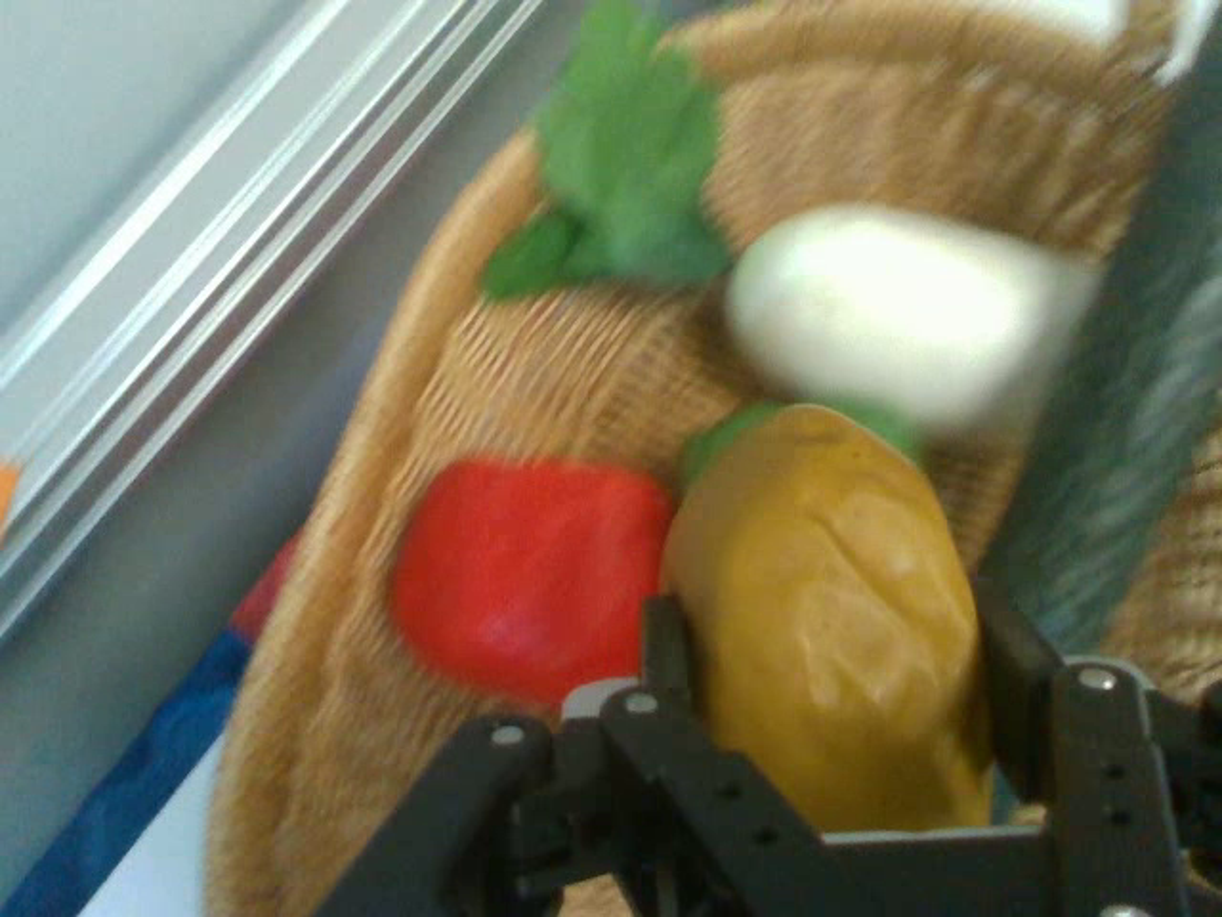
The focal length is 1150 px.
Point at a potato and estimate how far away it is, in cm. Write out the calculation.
Pixel: (831, 633)
Edges: (700, 675), (968, 590)
Size in the image = √((968 − 700)² + (675 − 590)²) = 281 px
True size ≈ 4.0 cm
Distance from the camera = focal length × true size / size in the image = 1150 × 4.0 / 281 = 16.4 cm
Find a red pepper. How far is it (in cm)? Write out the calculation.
Pixel: (526, 575)
Edges: (503, 695), (546, 463)
Size in the image = √((546 − 503)² + (695 − 463)²) = 236 px
True size ≈ 6.2 cm
Distance from the camera = focal length × true size / size in the image = 1150 × 6.2 / 236 = 30.2 cm
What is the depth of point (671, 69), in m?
0.332
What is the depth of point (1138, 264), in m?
0.279
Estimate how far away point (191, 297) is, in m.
0.482
